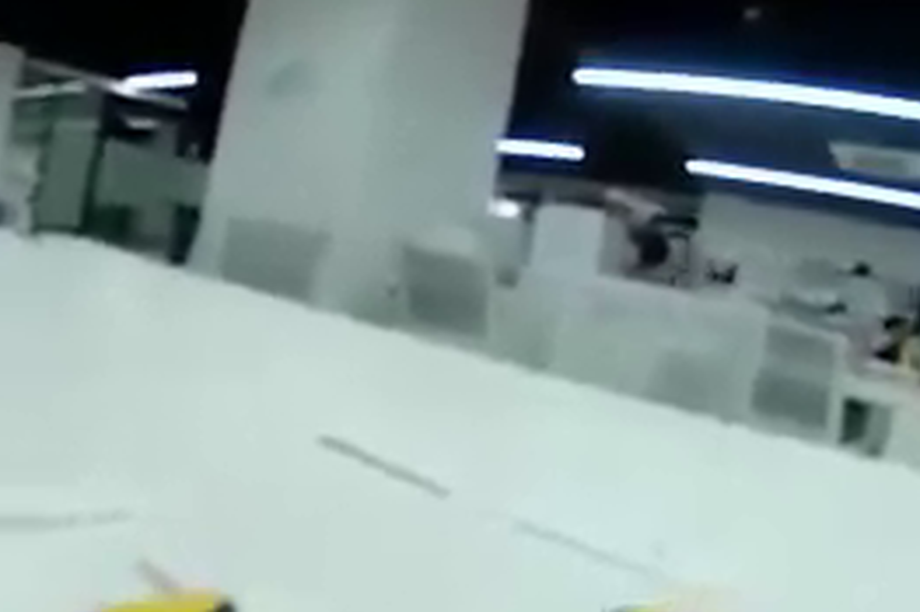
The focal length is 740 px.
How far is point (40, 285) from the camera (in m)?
0.879
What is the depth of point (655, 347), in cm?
115.5
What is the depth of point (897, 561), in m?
0.380
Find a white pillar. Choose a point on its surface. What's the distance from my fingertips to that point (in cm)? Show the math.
Where the fingertips would meet: at (465, 562), depth ≈ 12.8 cm
White pillar: at (369, 92), depth ≈ 312.3 cm
Ahead = object depth − fingertip depth = 312.3 − 12.8 = 299.5 cm
Right of the fingertips ≈ -16.4 cm
Down from the fingertips ≈ -79.1 cm
Total distance = √(ahead² + right² + down²) = √(299.5² + (-16.4)² + (-79.1)²) = 310.2 cm
